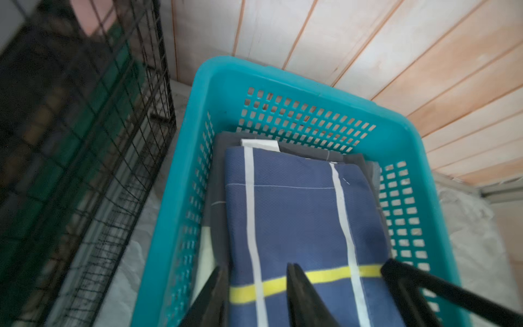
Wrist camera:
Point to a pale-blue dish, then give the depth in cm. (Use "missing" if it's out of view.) missing
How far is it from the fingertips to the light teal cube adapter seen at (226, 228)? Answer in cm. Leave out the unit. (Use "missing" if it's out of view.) missing
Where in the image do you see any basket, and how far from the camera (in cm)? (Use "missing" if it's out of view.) (283, 76), 17 centimetres
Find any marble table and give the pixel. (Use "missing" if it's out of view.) missing
